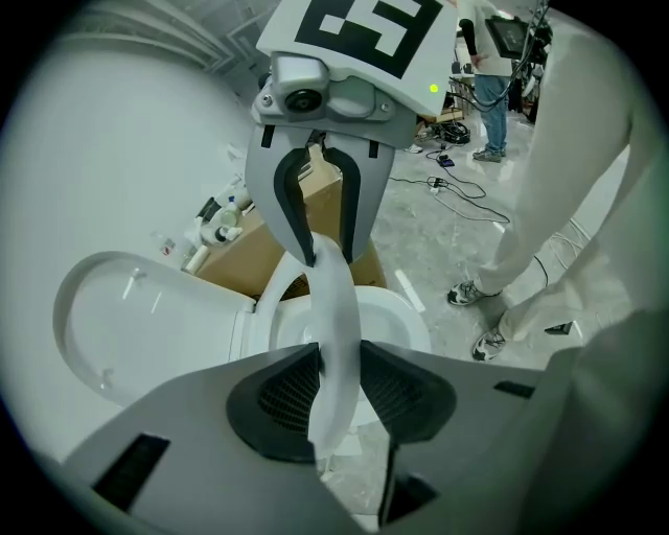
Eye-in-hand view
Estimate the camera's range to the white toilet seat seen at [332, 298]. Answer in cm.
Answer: The white toilet seat seen at [332, 298] sits about 11.6 centimetres away.
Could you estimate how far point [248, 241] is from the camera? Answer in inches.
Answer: 15.1 inches or so.
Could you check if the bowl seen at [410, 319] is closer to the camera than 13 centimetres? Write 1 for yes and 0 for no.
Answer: 0
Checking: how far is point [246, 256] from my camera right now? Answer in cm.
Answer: The depth is 41.2 centimetres.
